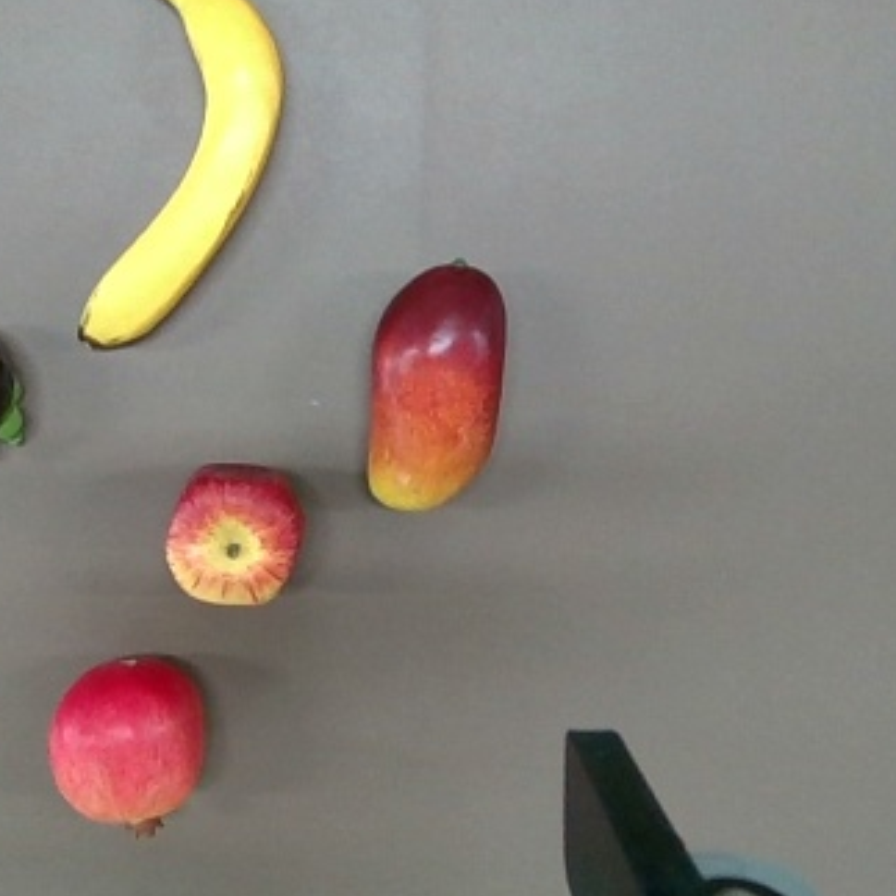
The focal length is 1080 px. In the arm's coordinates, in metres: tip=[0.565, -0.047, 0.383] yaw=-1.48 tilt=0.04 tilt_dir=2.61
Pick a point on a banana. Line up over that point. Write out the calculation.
Banana: at (181, 242)
Going straight down, the gripper lands at: (320, 383)
Gap right in the image: about -0.063 m
Gap up in the image: about 0.074 m
Image right, in the arm's axes = (cos(yaw), sin(yaw)) = (cos(-1.48), sin(-1.48)) = (0.091, -0.996)
Image up, in the arm's axes = (-sin(yaw), cos(yaw)) = (0.996, 0.091)
Move = gap right * image right + gap up * image up = -0.063 * (0.091, -0.996) + 0.074 * (0.996, 0.091) = (0.068, 0.069) m
New position = tip + move = (0.565, -0.047) + (0.068, 0.069) = (0.633, 0.022) m
Distance to move = sqrt(0.068^2 + 0.069^2) = 0.097 m
Lined up before the move (within 0.02 m)? 0.097 >= 0.02, so no
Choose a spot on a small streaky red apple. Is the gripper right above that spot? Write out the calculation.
Small streaky red apple: at (237, 528)
Going straight down, the gripper lands at: (320, 383)
Gap right in the image: about -0.037 m
Gap up in the image: about -0.058 m
Image right, in the arm's axes = (cos(yaw), sin(yaw)) = (cos(-1.48), sin(-1.48)) = (0.091, -0.996)
Image up, in the arm's axes = (-sin(yaw), cos(yaw)) = (0.996, 0.091)
Move = gap right * image right + gap up * image up = -0.037 * (0.091, -0.996) + (-0.058) * (0.996, 0.091) = (-0.061, 0.032) m
New position = tip + move = (0.565, -0.047) + (-0.061, 0.032) = (0.504, -0.015) m
Distance to move = sqrt((-0.061)^2 + 0.032^2) = 0.069 m
Lined up (within 0.02 m)? 0.069 >= 0.02, so no
